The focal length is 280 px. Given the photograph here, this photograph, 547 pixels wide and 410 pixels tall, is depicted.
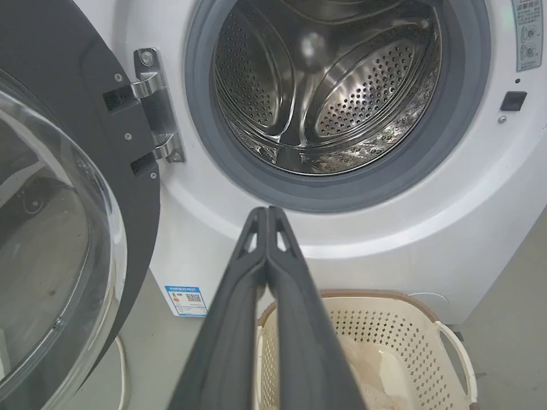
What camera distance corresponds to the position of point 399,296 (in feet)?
1.600

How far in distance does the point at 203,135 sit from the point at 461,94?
31.0 centimetres

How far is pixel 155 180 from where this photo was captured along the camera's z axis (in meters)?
0.340

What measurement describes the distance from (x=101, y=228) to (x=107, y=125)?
0.334 feet

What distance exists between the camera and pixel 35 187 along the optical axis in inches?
8.79

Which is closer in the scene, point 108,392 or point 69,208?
point 69,208

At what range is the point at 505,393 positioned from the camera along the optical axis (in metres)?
0.489

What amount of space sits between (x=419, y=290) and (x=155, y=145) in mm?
484

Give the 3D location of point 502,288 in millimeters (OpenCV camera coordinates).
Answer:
(546, 200, 652)

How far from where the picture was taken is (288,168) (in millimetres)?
486

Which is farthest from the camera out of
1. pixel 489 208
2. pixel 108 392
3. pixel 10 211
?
pixel 108 392

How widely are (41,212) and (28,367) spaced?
152 mm

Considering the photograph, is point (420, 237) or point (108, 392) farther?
point (108, 392)

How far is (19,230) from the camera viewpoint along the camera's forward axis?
0.239m

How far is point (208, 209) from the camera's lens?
1.428 feet

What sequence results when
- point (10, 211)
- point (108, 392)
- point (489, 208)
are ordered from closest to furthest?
point (10, 211) < point (489, 208) < point (108, 392)

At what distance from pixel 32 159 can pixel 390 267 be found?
18.56 inches

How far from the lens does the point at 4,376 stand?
253mm

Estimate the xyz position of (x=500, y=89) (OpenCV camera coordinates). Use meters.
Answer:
(0.252, -0.128, 0.297)

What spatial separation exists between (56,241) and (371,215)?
39.0 cm

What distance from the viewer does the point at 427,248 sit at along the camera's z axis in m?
0.428

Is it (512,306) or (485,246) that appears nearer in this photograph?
(485,246)

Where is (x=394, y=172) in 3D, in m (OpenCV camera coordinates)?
(0.168, -0.045, 0.390)
